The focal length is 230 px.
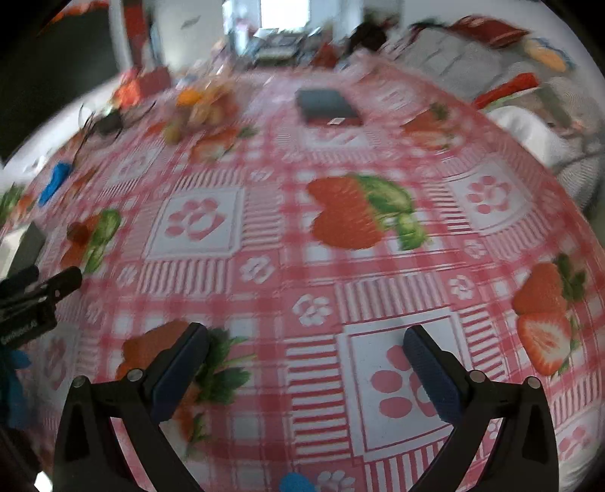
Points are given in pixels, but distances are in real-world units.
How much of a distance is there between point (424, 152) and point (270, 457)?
0.945 feet

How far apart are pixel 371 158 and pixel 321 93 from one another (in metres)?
0.199

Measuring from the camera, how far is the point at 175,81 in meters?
2.004

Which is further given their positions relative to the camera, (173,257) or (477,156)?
(477,156)

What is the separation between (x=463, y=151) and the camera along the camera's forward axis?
7.47 inches

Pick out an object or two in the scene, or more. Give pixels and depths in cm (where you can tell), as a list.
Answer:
- bowl (203,104): 21.8 cm
- dark phone (326,104): 27.5 cm
- red fruit (79,231)

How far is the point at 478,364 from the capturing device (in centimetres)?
9.6

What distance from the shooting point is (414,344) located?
94 millimetres

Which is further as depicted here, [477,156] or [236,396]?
[477,156]

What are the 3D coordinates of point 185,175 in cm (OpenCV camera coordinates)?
(-11.6, -8.1, 19.4)

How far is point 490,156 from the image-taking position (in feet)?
0.526

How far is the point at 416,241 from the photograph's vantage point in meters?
0.147

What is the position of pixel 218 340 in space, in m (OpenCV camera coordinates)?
(-0.045, 0.043, 0.110)

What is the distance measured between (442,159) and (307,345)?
227 millimetres

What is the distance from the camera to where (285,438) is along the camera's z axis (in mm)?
83

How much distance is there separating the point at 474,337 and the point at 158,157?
1.141 feet

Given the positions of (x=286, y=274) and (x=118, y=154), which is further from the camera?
(x=118, y=154)

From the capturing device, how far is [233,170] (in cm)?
19.4
